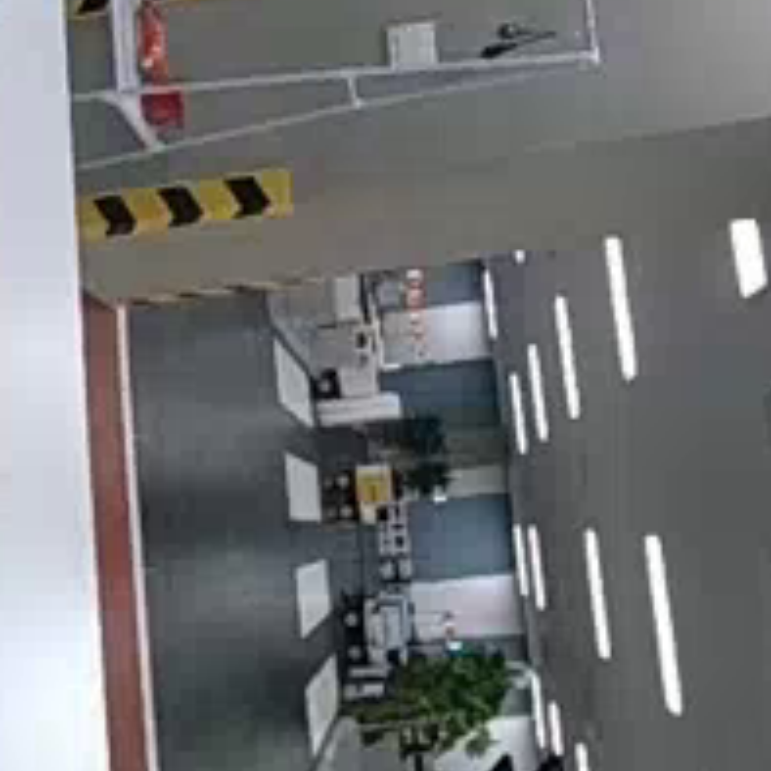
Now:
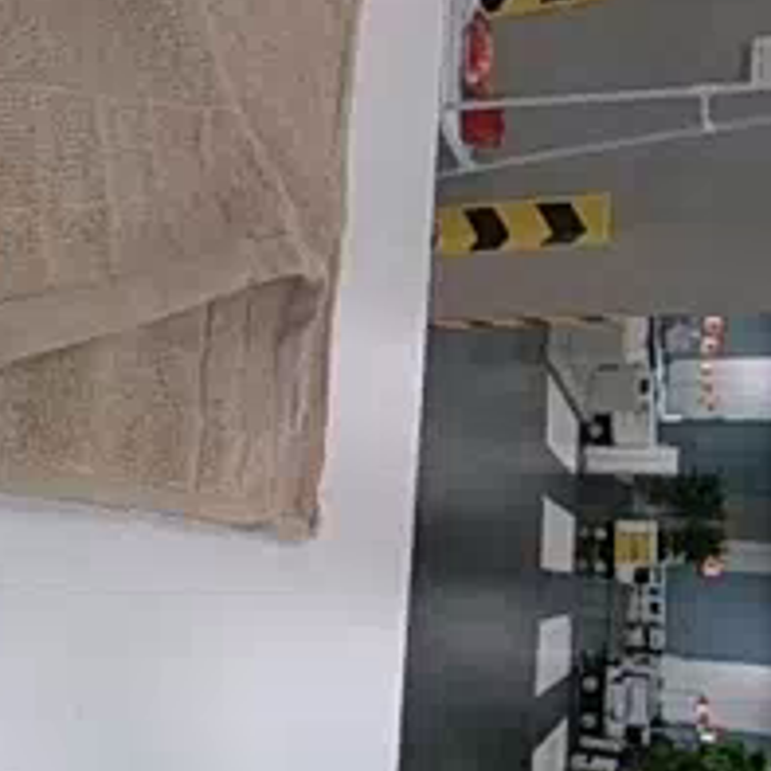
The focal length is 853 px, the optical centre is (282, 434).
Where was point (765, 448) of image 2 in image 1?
[472, 384]
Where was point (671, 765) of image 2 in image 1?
[428, 677]
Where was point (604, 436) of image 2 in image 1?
[333, 390]
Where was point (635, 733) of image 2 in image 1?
[395, 656]
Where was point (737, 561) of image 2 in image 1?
[462, 487]
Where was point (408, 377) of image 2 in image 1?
[67, 353]
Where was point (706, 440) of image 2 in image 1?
[422, 383]
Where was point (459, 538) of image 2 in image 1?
[202, 500]
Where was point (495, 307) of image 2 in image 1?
[201, 278]
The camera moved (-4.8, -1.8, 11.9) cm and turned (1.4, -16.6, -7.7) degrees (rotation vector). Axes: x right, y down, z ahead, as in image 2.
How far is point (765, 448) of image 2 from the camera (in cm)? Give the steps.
Same point in image 1: (472, 384)
Lens distortion: small
Without the rotation = (472, 384) rotated by (-1.4, 16.6, 7.7) degrees = (761, 447)
Shift in x = 761 − 765 = -4 px, too small to triangulate
Depth by eye ≈ 1341.4 cm
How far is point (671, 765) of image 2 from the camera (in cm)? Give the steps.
Same point in image 1: (428, 677)
Lens distortion: small
Without the rotation = (428, 677) rotated by (-1.4, 16.6, 7.7) degrees = (665, 761)
Shift in x = 665 − 671 = -6 px, too small to triangulate
Depth by eye ≈ 820.4 cm
